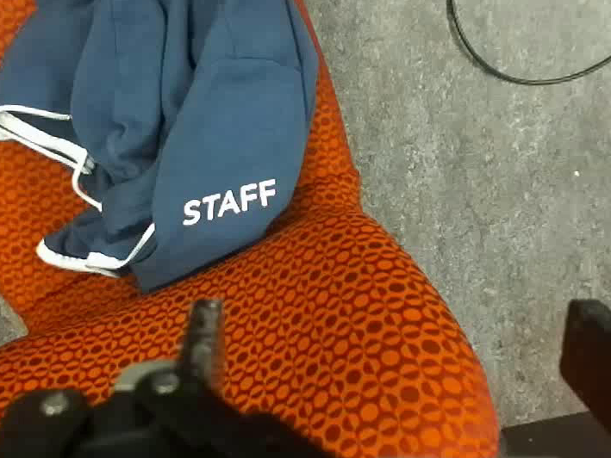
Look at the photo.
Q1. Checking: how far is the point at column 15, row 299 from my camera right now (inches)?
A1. Somewhere near 31.1 in.

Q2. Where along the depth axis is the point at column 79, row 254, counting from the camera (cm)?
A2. Depth: 74.3 cm.

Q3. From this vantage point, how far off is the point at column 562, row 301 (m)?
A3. Estimated at 1.488 m.

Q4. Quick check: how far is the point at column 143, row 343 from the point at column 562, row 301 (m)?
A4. Approximately 1.164 m.

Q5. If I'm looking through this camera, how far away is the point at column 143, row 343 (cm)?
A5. 59.3 cm or so.

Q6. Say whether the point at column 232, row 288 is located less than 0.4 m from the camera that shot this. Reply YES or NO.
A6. NO

